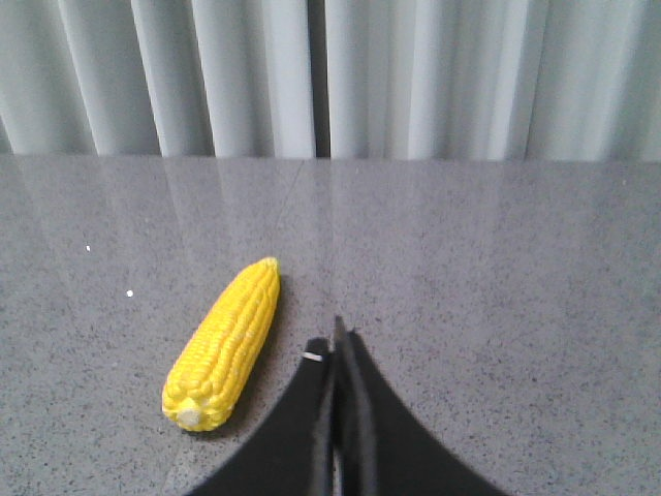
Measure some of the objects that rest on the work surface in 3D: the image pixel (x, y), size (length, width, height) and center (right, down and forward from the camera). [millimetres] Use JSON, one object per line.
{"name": "yellow toy corn", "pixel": [202, 389], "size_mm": [165, 43, 49], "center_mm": [-66, 65, 387]}

